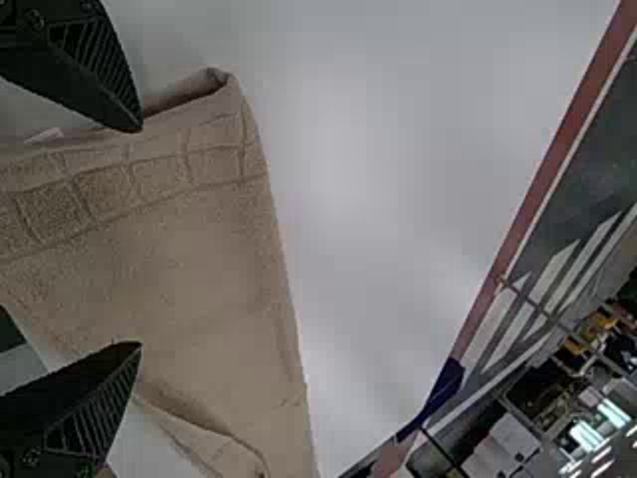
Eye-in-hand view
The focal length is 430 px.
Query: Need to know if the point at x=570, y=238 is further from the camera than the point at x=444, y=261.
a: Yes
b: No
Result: a
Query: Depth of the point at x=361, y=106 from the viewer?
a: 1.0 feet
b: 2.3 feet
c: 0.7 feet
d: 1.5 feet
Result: a
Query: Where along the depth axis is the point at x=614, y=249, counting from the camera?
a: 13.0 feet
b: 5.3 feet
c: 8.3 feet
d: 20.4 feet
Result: d
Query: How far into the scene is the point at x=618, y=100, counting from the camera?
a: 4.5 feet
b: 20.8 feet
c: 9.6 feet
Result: c
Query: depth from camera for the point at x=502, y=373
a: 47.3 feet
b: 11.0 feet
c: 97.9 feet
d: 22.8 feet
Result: d
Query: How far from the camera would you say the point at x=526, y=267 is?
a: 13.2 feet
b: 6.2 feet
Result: a
